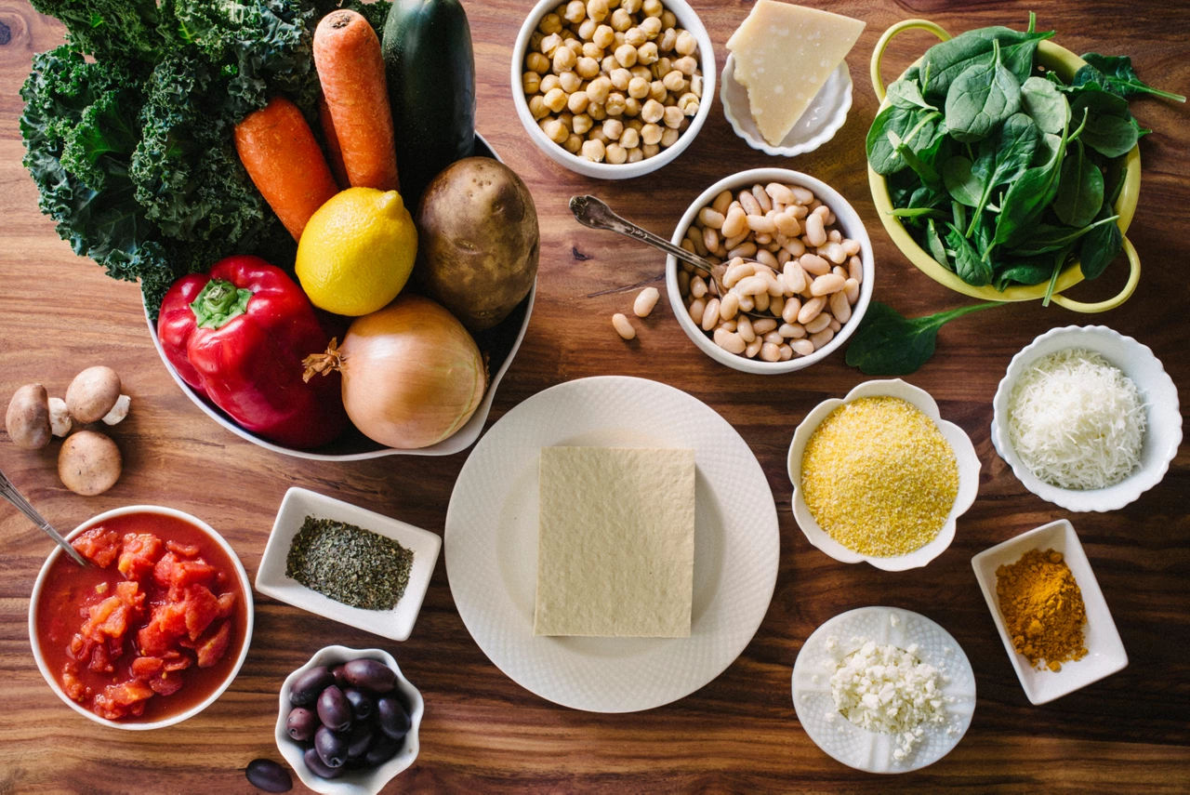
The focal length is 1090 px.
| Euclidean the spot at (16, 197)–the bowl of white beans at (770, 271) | 51 cm. |
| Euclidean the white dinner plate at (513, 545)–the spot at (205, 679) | 21 cm. |
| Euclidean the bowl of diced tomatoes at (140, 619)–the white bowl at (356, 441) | 18 cm. |
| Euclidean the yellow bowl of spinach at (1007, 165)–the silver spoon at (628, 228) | 24 cm. |
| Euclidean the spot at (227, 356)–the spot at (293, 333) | 4 cm. |
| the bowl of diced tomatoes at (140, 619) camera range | 69 cm. |
